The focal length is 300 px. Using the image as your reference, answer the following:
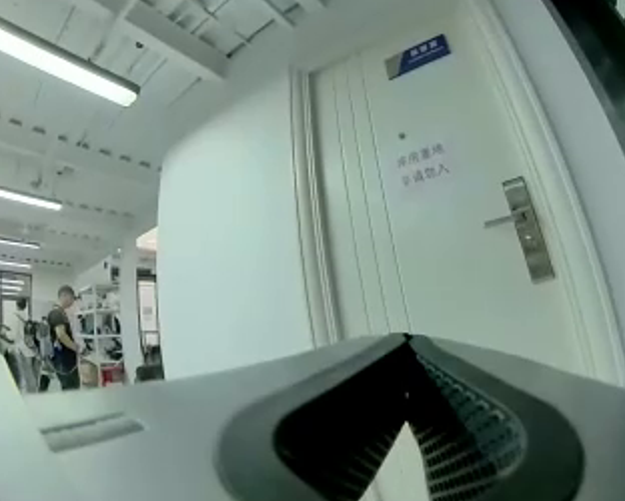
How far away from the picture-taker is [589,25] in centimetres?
48.5

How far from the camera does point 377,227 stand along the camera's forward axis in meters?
1.15

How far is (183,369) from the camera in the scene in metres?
2.10

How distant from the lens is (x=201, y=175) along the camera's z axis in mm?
2021

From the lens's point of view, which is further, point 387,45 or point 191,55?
point 191,55

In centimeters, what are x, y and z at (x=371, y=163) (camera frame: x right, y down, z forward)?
(22.7, -34.9, 117.2)

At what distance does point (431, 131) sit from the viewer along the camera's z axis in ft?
3.25

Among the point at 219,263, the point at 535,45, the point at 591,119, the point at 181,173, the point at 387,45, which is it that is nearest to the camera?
the point at 591,119

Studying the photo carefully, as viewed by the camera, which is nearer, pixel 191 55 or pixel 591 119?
pixel 591 119

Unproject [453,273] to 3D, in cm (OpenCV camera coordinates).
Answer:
(45.8, 9.1, 93.9)

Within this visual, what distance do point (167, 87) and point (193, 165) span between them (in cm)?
86.0

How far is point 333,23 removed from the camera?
1.33 meters

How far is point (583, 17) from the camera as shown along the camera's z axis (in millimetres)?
493

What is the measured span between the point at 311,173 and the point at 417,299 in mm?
713

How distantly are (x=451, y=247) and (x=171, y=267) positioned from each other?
1.95 meters

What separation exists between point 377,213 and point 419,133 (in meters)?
0.35

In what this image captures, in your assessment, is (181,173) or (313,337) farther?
(181,173)

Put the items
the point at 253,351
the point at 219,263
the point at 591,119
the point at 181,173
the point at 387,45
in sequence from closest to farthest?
1. the point at 591,119
2. the point at 387,45
3. the point at 253,351
4. the point at 219,263
5. the point at 181,173

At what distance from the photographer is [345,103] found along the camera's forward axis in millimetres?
1280

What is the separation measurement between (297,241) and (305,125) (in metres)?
0.55

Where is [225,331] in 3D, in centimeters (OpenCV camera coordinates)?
(-47.9, 44.0, 174.1)

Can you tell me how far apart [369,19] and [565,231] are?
1290mm

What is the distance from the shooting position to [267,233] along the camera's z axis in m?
1.51
